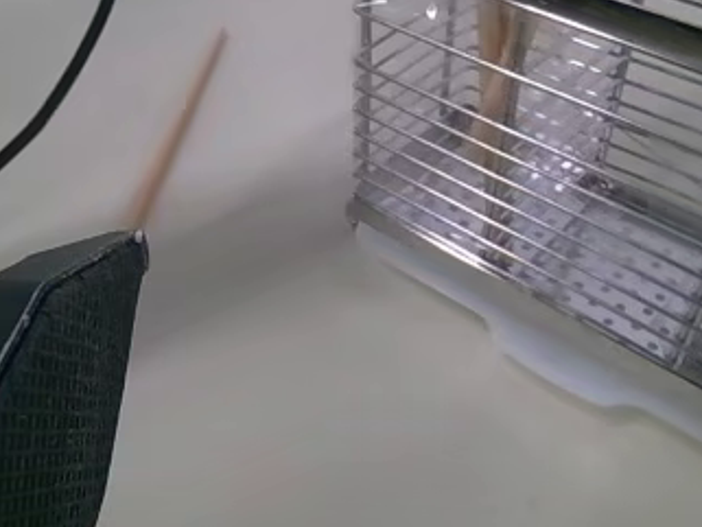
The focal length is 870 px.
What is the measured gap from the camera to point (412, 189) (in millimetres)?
358

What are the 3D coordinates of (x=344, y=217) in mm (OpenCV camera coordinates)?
(-3, -20, 364)

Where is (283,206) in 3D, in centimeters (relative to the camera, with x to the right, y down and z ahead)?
(-2.9, -2.5, 36.7)

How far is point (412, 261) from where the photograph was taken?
1.111 feet

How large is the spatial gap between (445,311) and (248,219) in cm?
9.2

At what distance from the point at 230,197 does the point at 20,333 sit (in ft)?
0.992

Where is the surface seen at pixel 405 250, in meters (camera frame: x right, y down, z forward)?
(0.021, -0.006, 0.339)

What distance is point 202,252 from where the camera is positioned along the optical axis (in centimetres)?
34.6

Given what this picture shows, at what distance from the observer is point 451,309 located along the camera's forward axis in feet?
1.087

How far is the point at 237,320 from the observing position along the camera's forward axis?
0.324m

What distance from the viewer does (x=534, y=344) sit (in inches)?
12.36

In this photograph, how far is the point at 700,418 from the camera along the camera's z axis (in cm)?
29.0

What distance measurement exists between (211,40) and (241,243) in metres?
0.159

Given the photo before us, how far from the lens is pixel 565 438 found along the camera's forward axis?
29.4 cm

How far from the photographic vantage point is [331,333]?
0.321 metres

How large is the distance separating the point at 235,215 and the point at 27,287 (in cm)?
28.9
